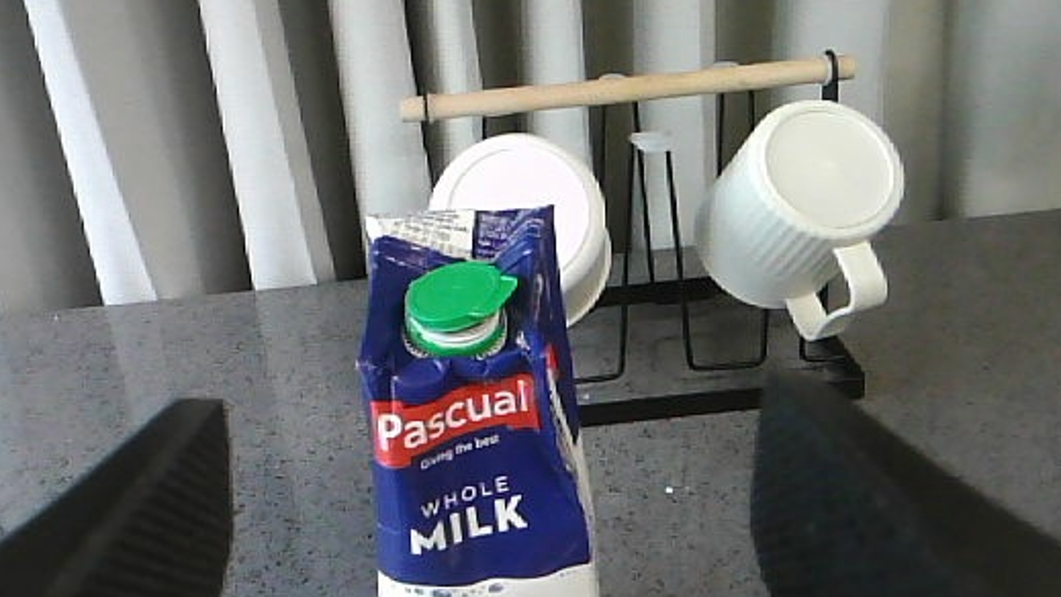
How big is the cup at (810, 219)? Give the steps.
Physical size ≈ 11.1 cm
Endpoints: (761, 304), (869, 121)
Size in pixels = sqrt((869 - 761)^2 + (304 - 121)^2) = 212 px
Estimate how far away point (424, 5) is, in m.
0.633
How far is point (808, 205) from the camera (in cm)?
46.7
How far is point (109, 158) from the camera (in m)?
0.663
